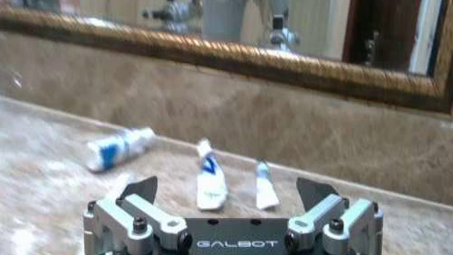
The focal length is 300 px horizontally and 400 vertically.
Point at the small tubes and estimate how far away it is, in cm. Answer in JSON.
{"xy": [211, 175], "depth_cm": 52.5}
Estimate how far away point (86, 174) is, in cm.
49.4
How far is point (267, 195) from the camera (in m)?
0.49
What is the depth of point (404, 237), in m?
0.46
